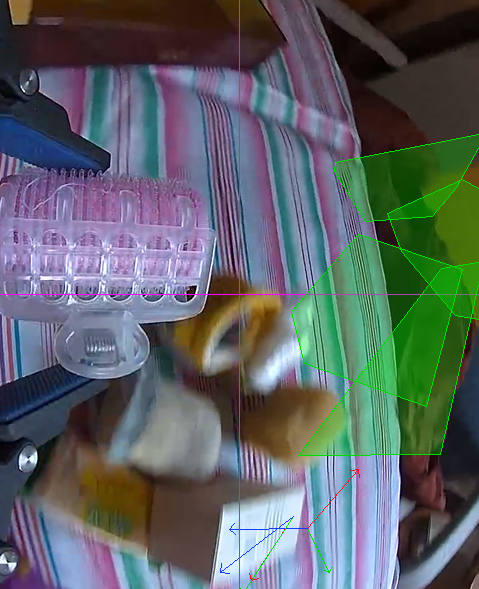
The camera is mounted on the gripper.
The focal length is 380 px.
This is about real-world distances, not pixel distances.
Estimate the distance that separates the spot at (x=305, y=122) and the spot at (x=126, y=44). About 251mm.
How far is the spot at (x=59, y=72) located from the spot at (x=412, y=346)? About 519mm.
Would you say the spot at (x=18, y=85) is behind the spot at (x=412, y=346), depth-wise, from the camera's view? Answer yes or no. No.
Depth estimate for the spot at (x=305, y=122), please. About 424mm.
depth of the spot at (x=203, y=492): About 201mm.
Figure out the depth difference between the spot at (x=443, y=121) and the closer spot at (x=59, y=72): About 611mm.
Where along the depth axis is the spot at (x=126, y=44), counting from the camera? About 238mm.
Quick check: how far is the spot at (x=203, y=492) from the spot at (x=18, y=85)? About 215mm.
